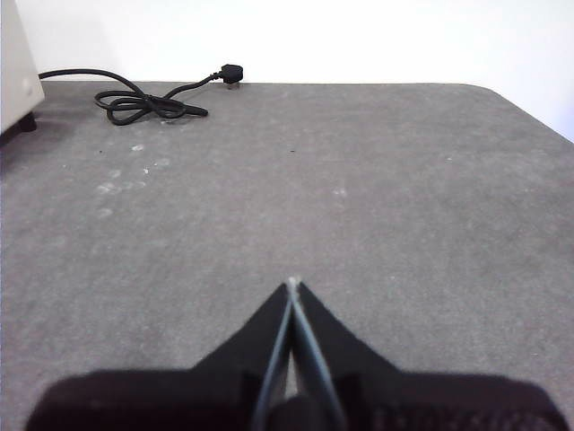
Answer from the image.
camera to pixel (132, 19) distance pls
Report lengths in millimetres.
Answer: Roughly 651 mm from the viewpoint.
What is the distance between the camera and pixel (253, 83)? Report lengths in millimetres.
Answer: The camera is 719 mm from pixel (253, 83).
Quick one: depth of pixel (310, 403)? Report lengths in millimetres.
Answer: I'd estimate 94 mm.
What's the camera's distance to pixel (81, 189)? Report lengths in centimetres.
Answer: That's 40.2 cm.
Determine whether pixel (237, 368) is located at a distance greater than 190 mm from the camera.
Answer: no
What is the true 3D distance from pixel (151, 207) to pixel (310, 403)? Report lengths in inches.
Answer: Approximately 12.6 in.
